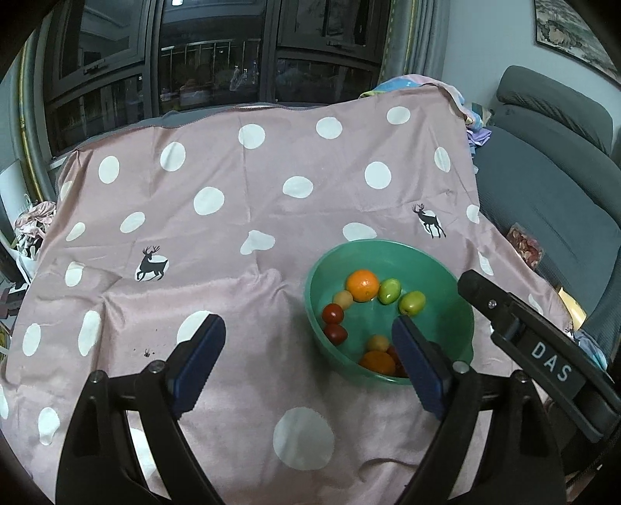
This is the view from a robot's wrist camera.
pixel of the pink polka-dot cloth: (233, 218)
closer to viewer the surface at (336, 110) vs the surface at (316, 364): The surface at (316, 364).
